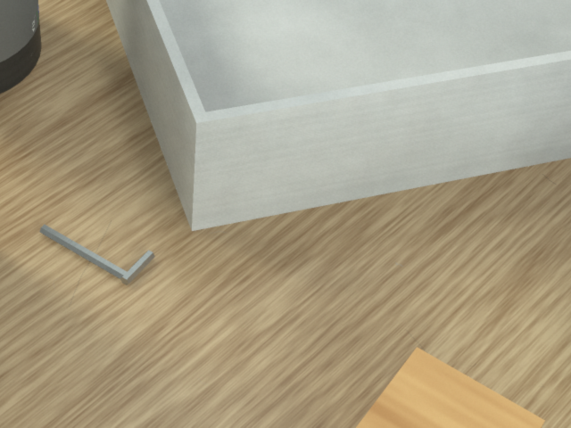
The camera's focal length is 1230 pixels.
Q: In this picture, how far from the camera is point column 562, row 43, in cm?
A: 50.0 centimeters
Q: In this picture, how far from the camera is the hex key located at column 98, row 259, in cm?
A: 40.4 centimeters
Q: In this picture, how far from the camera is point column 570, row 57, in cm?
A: 41.9 centimeters
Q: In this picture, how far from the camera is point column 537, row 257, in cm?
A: 42.5 centimeters
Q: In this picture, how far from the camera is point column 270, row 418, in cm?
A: 37.2 centimeters
